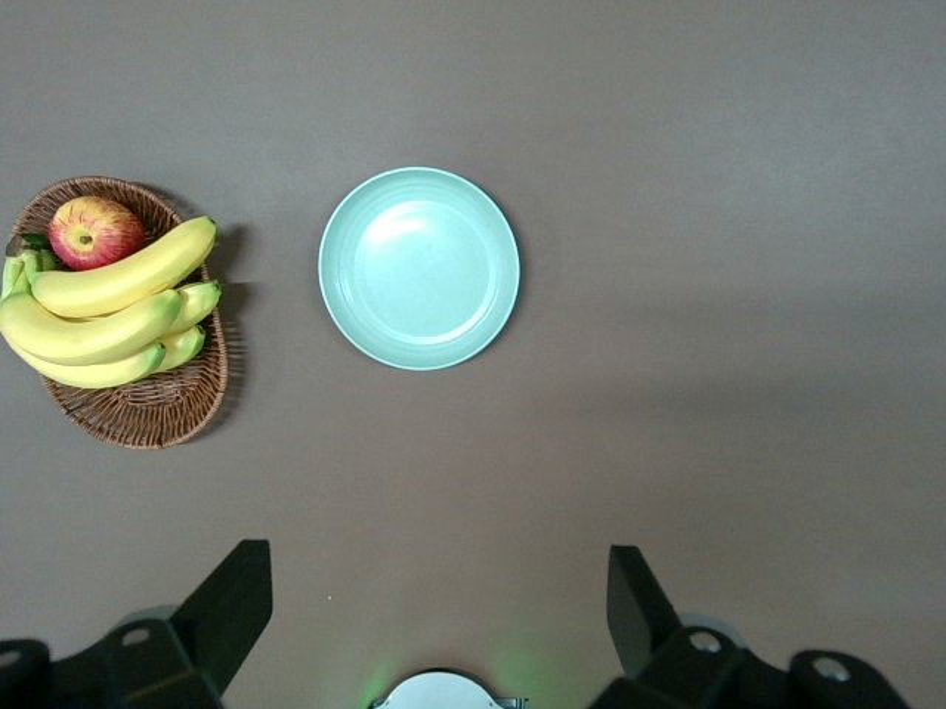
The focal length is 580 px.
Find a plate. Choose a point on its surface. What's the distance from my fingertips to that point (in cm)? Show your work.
Where the fingertips would meet: at (441, 577), depth ≈ 16.4 cm
Plate: at (419, 254), depth ≈ 57.7 cm
Forward = object depth - fingertip depth = 57.7 - 16.4 = 41.3 cm
Right of the fingertips ≈ -4.9 cm
Down from the fingertips ≈ -16.9 cm
Distance = sqrt(forward^2 + right^2 + down^2) = sqrt(41.3^2 + (-4.9)^2 + (-16.9)^2) = 44.9 cm
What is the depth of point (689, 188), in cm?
56.0
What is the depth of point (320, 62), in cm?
54.7
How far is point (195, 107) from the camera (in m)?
0.56
